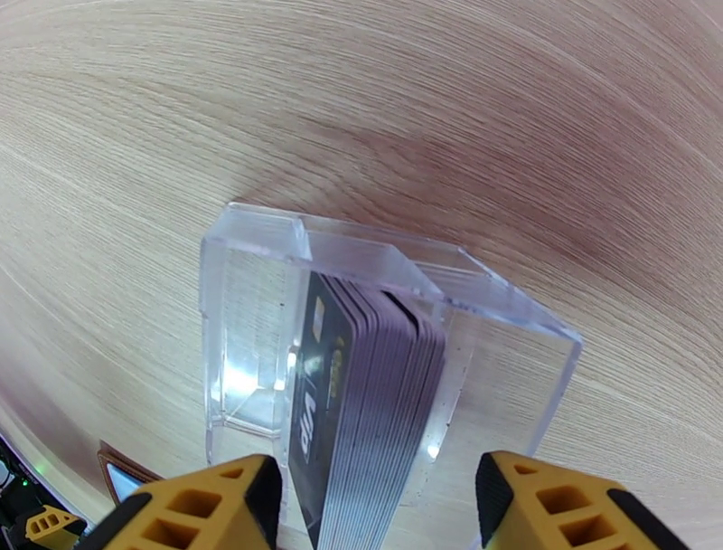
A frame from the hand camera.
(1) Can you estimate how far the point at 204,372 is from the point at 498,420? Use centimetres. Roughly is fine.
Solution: about 14 cm
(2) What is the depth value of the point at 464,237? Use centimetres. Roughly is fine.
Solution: about 13 cm
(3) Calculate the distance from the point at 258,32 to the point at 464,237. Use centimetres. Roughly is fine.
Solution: about 12 cm
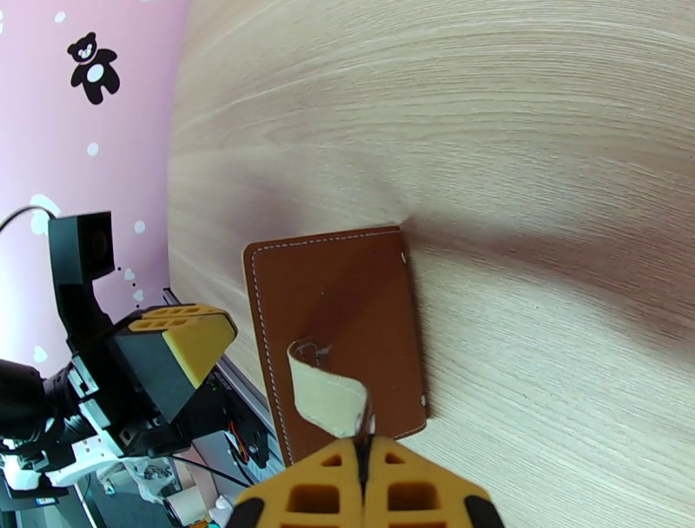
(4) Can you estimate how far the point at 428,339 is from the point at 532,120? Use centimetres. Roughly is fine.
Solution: about 11 cm
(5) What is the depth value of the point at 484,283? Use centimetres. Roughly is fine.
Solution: about 15 cm
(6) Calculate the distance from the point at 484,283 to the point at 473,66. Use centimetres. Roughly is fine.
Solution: about 10 cm
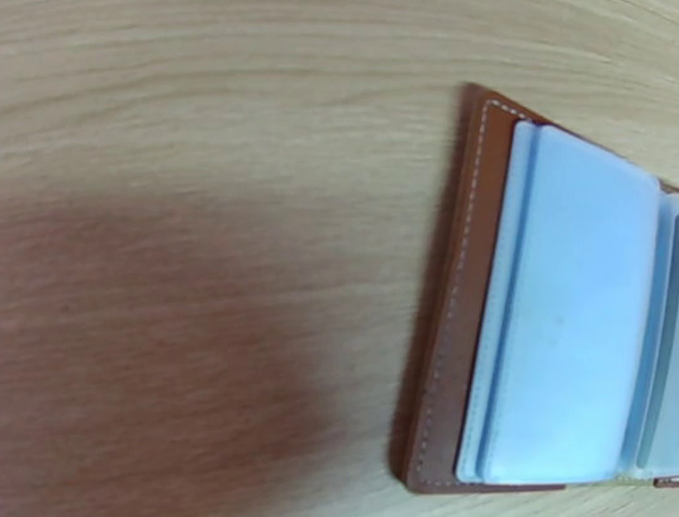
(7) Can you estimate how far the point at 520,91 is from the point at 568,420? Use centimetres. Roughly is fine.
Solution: about 9 cm
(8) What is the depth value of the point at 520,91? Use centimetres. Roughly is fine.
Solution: about 14 cm
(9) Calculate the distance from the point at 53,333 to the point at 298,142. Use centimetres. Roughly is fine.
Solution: about 7 cm
